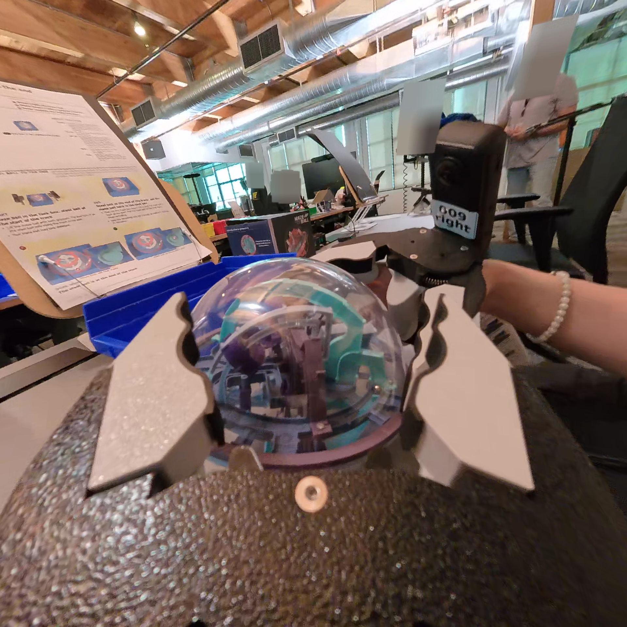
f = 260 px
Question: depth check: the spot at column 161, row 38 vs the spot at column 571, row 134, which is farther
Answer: spot at column 161, row 38

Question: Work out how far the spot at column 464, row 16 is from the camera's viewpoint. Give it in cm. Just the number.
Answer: 404

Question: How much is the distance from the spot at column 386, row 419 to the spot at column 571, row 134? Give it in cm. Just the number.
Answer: 205

